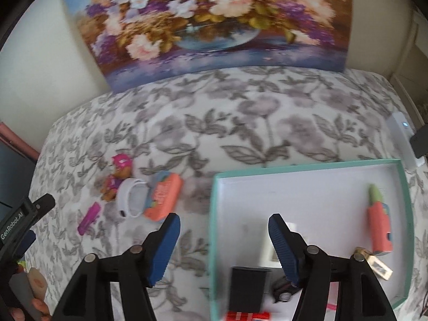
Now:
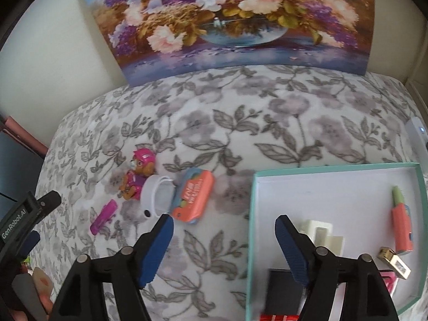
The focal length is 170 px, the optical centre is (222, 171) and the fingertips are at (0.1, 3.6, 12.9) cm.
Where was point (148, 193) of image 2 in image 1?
[123, 195]
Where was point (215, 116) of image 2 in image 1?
[187, 120]
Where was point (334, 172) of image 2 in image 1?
[302, 171]
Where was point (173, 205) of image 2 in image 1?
[146, 206]
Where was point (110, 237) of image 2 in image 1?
[95, 236]
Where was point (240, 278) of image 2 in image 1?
[208, 274]
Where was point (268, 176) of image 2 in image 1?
[232, 176]
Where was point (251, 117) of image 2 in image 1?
[220, 120]
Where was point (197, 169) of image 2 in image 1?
[166, 172]
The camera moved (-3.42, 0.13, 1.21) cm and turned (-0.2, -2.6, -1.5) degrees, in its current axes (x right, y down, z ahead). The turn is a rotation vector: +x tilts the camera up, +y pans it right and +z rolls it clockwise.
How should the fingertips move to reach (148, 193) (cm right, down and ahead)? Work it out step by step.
Same point in image 1: (123, 195)
Lens distortion: too large to triangulate
Depth ≈ 18.7 cm
Right of the camera ≈ -8.8 cm
Down from the camera ≈ 2.7 cm
From the fingertips = (right, down, depth) − fingertips = (-8.8, 2.7, 18.7) − (0.1, 3.6, 12.9) = (-8.9, -0.9, 5.8) cm
Between the fingers? no
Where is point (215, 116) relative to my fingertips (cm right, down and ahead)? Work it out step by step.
Same point in image 1: (187, 120)
Lens distortion: too large to triangulate
Depth ≈ 26.6 cm
Right of the camera ≈ -1.1 cm
Down from the camera ≈ -8.9 cm
From the fingertips = (right, down, depth) − fingertips = (-1.1, -8.9, 26.6) − (0.1, 3.6, 12.9) = (-1.2, -12.5, 13.7) cm
Between the fingers? no
